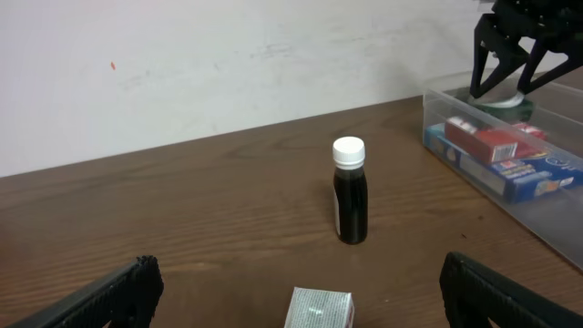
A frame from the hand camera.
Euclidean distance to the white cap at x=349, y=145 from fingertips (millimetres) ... 198
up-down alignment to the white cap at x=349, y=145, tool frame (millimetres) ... down 34
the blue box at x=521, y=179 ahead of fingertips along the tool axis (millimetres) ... 190
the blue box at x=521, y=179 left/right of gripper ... right
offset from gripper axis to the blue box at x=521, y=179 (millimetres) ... right 231, down 72
